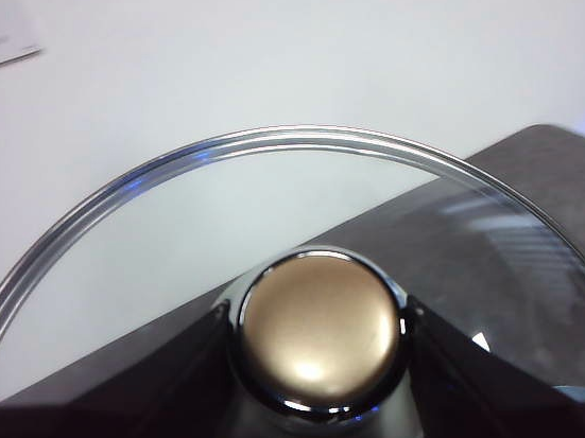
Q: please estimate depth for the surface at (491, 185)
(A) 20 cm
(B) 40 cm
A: (A) 20 cm
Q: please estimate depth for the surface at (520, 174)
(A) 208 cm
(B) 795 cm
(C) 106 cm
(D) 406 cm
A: (C) 106 cm
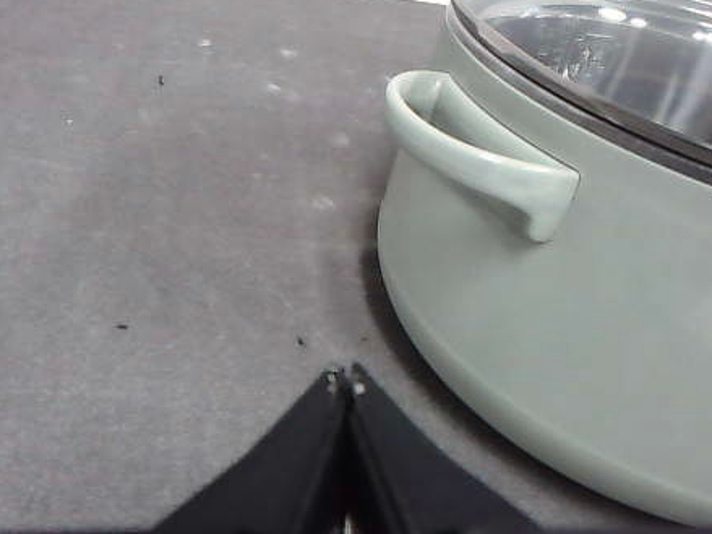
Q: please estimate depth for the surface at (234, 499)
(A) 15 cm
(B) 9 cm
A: (B) 9 cm
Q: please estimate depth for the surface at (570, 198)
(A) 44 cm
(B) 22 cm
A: (B) 22 cm
